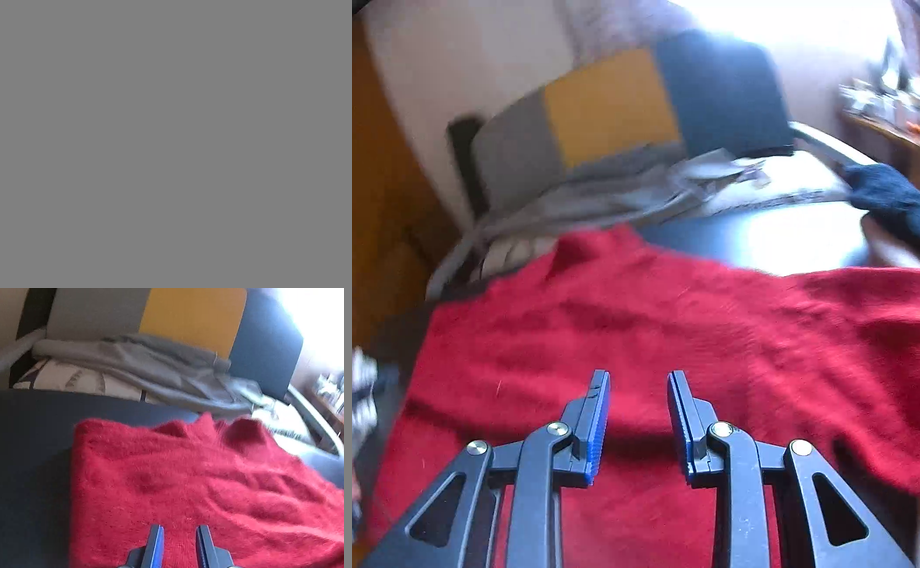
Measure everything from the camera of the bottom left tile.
### Compare the point at column 210, row 390 with the red knit sweater located at column 218, row 496: which one is closer to the camera?
[1] the red knit sweater located at column 218, row 496 [2] the point at column 210, row 390
[1] the red knit sweater located at column 218, row 496

### Is the point at column 317, row 443 more in the foreground than the point at column 53, row 558?
[1] Yes [2] No
[2] No

### Distance between the red knit sweater located at column 218, row 496 and the point at column 48, row 481 please
[1] 175 millimeters [2] 89 millimeters
[1] 175 millimeters

### how far past the point at column 94, row 536 is the point at column 275, row 524, depth-wise
[1] 66 millimeters [2] 23 millimeters [3] 39 millimeters
[1] 66 millimeters

### Depth-wise, how much farther is the point at column 223, row 367 than the point at column 48, row 481?
[1] 907 millimeters [2] 615 millimeters [3] 283 millimeters [4] 417 millimeters
[2] 615 millimeters

### distance from the point at column 317, row 443 to the point at column 210, row 390?
[1] 522 millimeters [2] 317 millimeters
[1] 522 millimeters

### Not the pixel distance, the real one: how far is the point at column 94, row 536 from the point at column 275, row 524?
[1] 183 millimeters [2] 542 millimeters [3] 106 millimeters [4] 315 millimeters
[1] 183 millimeters

